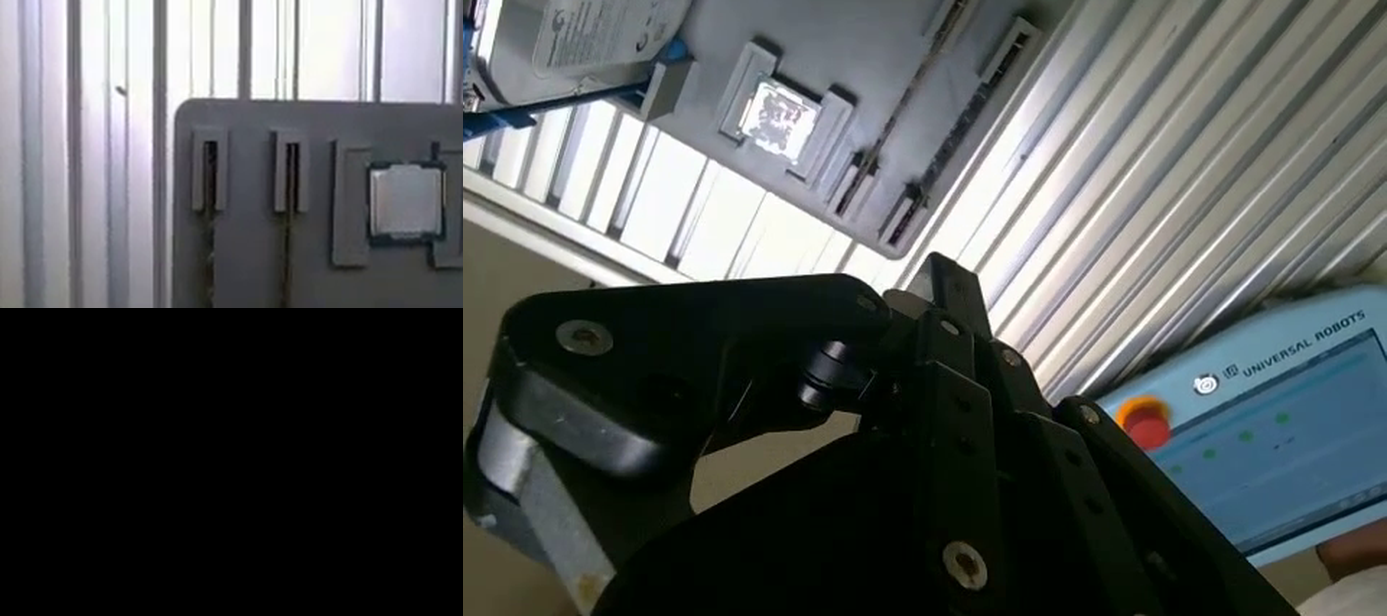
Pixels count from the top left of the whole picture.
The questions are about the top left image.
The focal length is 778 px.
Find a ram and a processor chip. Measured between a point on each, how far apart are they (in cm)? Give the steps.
Ram: pixel (289, 293), depth ≈ 36.2 cm
Processor chip: pixel (407, 202), depth ≈ 35.1 cm
Offset across the image ≈ 6.7 cm
Depth offset = 36.2 - 35.1 = 1.1 cm
Straight-line distance = sqrt(offset across the image^2 + depth offset^2) = sqrt(6.7^2 + 1.1^2) = 6.8 cm
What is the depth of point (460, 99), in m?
0.366
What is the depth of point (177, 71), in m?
0.362
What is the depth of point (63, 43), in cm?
36.0
